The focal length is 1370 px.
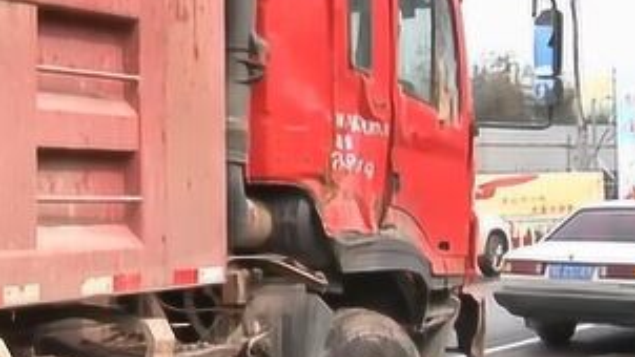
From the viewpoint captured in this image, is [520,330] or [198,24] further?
[520,330]

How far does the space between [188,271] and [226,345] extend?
0.57 metres

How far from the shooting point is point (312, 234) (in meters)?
5.99

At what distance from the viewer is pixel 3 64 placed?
4082 millimetres

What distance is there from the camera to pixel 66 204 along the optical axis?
439 cm

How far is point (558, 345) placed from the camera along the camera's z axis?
14240 mm

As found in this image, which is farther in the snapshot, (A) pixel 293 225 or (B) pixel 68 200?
(A) pixel 293 225

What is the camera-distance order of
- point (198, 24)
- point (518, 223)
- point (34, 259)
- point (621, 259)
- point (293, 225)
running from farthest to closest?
point (518, 223)
point (621, 259)
point (293, 225)
point (198, 24)
point (34, 259)

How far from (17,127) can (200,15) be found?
3.53 ft

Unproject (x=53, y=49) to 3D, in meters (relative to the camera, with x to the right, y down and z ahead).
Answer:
(-0.84, -0.41, 4.37)

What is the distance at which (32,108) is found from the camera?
13.7 ft

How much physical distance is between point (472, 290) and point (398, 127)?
1.35m

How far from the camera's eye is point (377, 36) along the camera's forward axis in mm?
6489

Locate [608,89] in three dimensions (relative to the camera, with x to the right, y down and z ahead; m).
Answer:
(8.48, -2.60, 40.09)

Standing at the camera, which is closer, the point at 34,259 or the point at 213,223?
the point at 34,259

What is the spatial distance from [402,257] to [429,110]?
884 millimetres

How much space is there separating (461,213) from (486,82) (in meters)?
46.6

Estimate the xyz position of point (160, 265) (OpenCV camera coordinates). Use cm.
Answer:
(-55, 31, 477)

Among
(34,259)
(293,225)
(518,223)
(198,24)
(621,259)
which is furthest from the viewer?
(518,223)

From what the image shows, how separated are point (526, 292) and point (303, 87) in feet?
27.6

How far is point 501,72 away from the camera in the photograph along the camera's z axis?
55453 millimetres

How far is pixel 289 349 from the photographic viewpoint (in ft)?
18.6

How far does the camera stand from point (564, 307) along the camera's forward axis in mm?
13668
